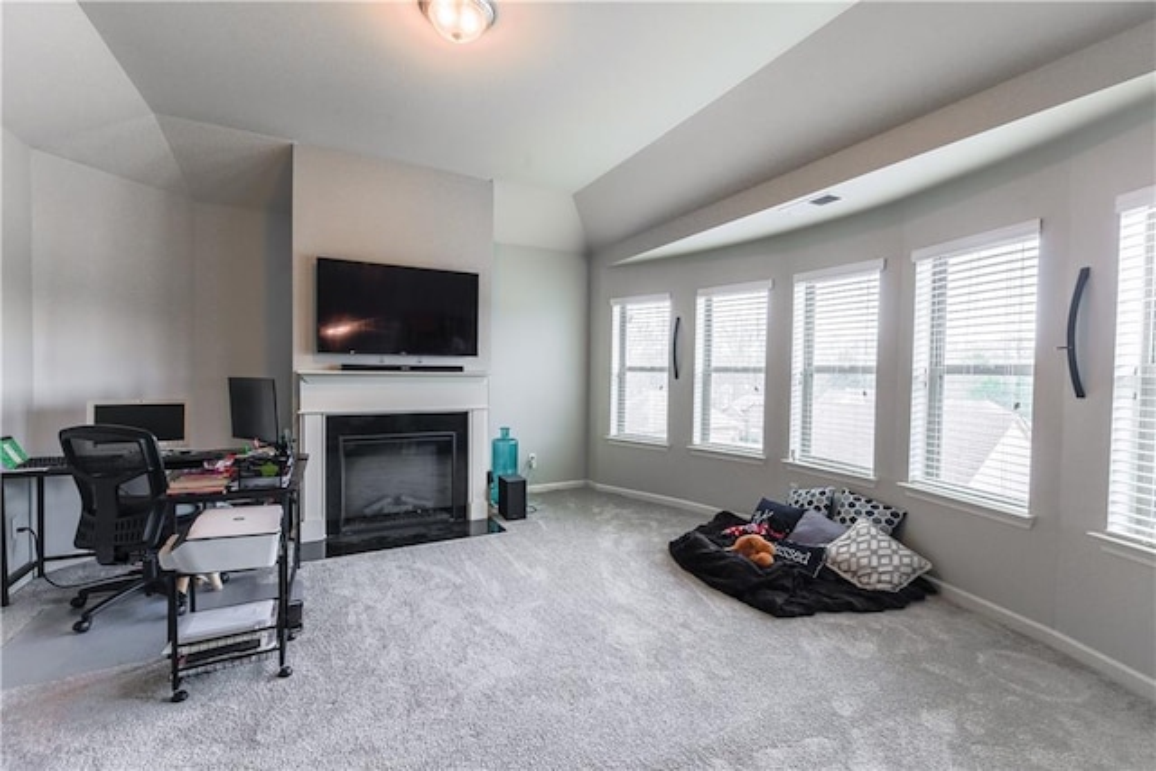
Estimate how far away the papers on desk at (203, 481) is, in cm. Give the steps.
Edges: (168, 483), (230, 481)
Physical size ~ 30.6 cm
Apparent size = sqrt((230 - 168)**2 + (483 - 481)**2) = 62 px
Focal length ~ 510 px
Depth = focal length * physical size / apparent size = 510 * 30.6 / 62 = 251.7 cm
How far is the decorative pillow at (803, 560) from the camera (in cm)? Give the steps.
Edges: (775, 554), (825, 562)
Physical size ~ 32.6 cm
Apparent size = sqrt((825 - 775)**2 + (562 - 554)**2) = 51 px
Depth = focal length * physical size / apparent size = 510 * 32.6 / 51 = 326.0 cm
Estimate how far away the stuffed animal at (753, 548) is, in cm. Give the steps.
Edges: (736, 539), (774, 562)
Physical size ~ 29.5 cm
Apparent size = sqrt((774 - 736)**2 + (562 - 539)**2) = 44 px
Depth = focal length * physical size / apparent size = 510 * 29.5 / 44 = 341.9 cm
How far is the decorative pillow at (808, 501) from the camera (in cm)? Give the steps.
Edges: (788, 496), (834, 502)
Physical size ~ 34.7 cm
Apparent size = sqrt((834 - 788)**2 + (502 - 496)**2) = 46 px
Depth = focal length * physical size / apparent size = 510 * 34.7 / 46 = 384.7 cm
